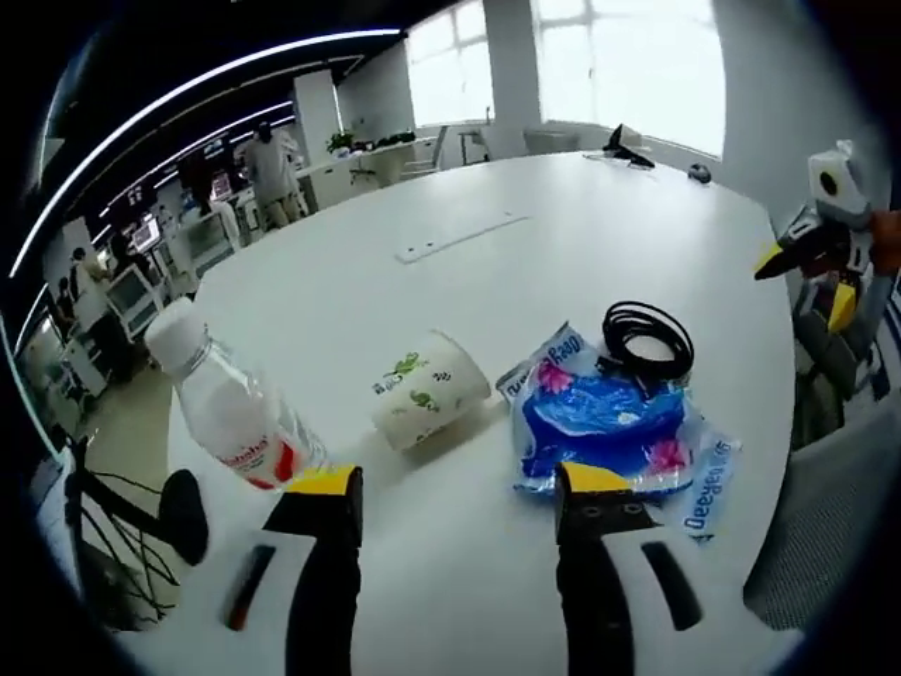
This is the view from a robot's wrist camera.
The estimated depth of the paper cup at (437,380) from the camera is 0.203 m.
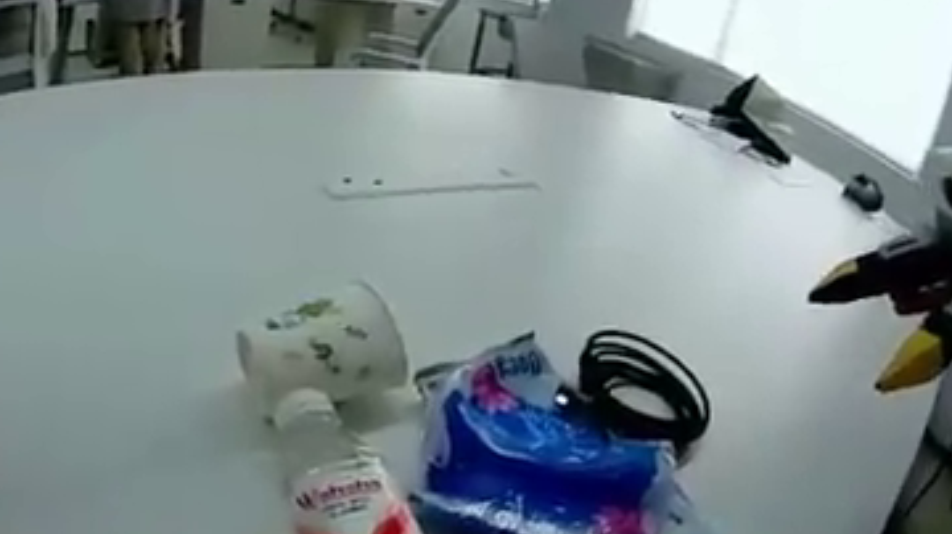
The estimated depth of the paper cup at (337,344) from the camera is 0.302 m.
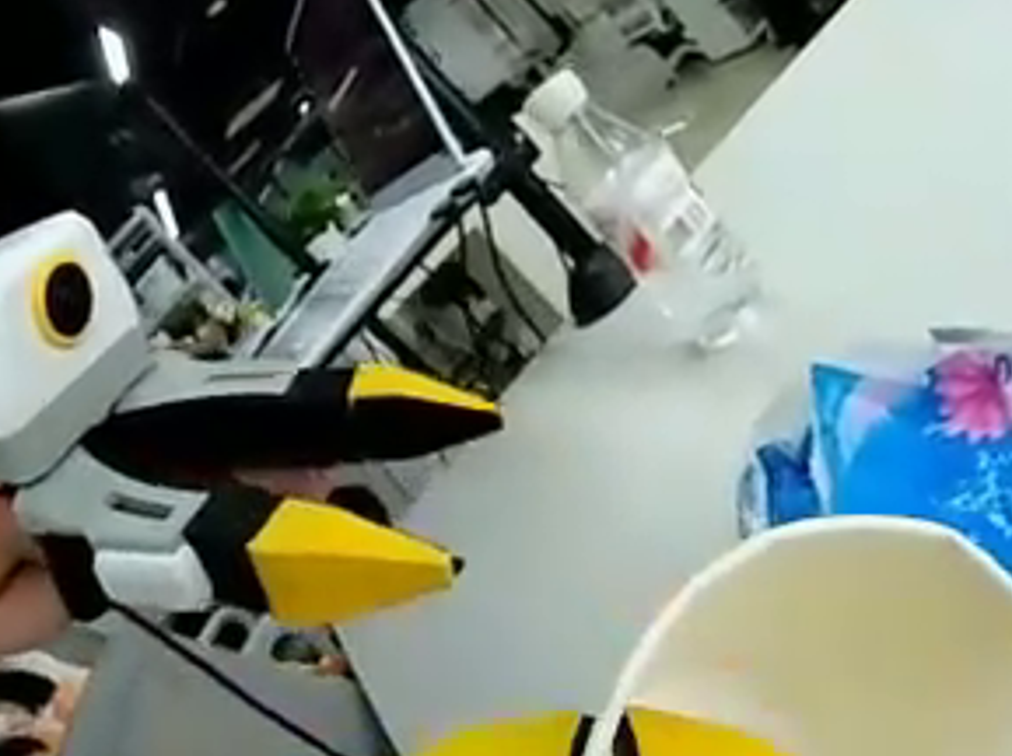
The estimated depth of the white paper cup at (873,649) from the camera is 0.106 m.
